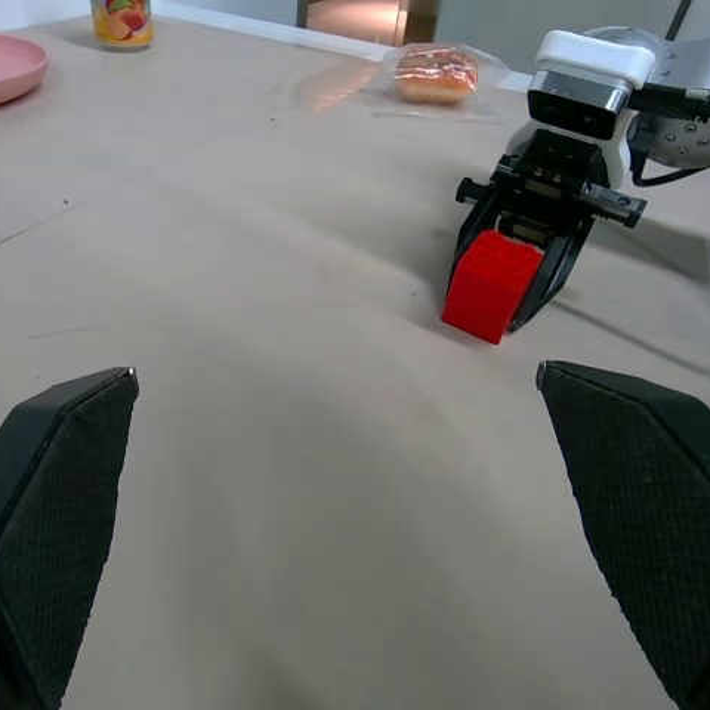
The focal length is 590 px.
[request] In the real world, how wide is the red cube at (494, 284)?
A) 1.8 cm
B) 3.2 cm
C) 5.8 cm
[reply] B
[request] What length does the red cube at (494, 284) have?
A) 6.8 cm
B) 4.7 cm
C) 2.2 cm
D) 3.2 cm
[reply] B
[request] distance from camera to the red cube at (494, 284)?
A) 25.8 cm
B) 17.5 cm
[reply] A
